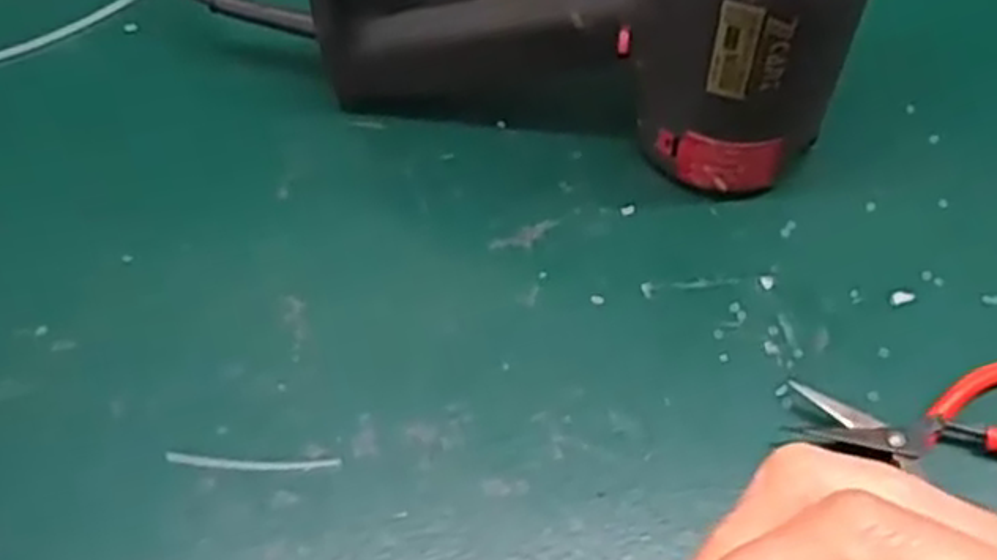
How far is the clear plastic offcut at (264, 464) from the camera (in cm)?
32.6
